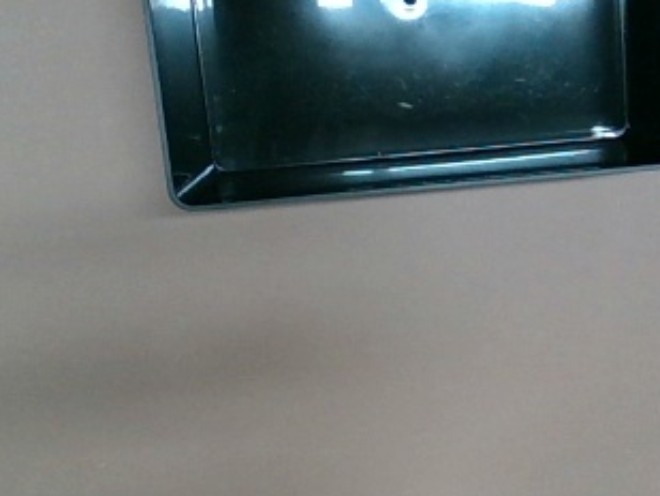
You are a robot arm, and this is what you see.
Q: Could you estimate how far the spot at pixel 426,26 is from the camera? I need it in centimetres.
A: 58.3 centimetres.
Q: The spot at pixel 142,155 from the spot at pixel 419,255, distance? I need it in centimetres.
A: 21.6 centimetres.
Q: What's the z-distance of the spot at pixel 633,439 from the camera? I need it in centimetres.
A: 63.8 centimetres.
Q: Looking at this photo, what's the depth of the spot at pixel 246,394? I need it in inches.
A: 25.4 inches.
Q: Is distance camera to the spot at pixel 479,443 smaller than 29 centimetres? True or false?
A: False.
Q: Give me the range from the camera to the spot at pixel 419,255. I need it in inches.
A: 24.2 inches.
